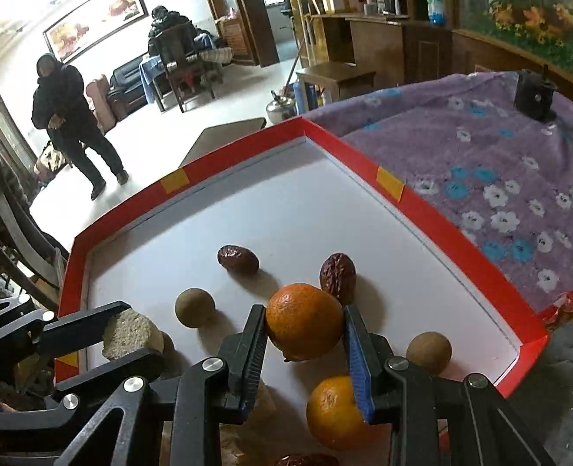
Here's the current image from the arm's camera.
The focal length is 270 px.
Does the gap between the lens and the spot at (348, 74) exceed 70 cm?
yes

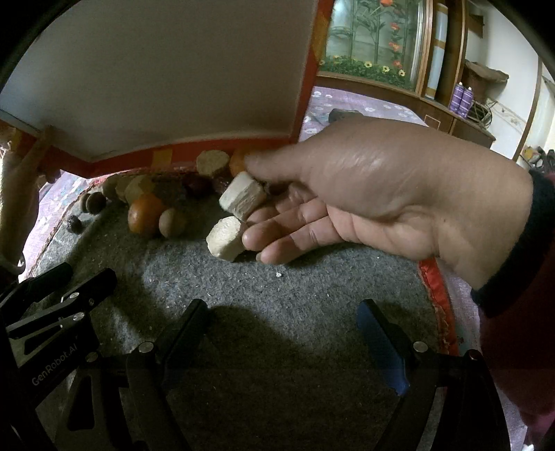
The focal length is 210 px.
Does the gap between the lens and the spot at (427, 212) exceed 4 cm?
yes

